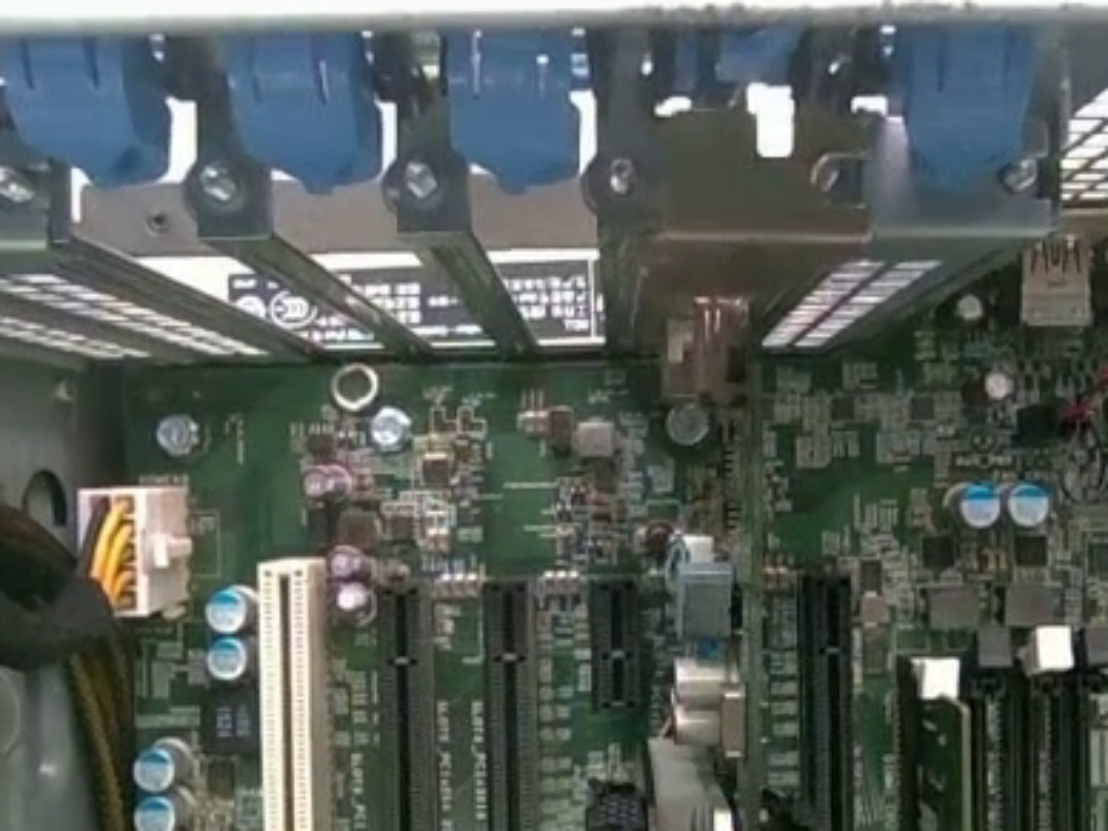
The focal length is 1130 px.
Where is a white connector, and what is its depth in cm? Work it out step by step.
Position in the image: (155, 549)
Edge pixels: (134, 486), (134, 615)
Apparent size = 615 − 486 = 129 px
Actual size ≈ 2.3 cm
Distance = focal length × actual size / apparent size = 1130 × 2.3 / 129 = 20.1 cm
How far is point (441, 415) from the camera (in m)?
0.221
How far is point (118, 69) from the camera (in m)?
0.098
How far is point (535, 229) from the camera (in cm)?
12.0
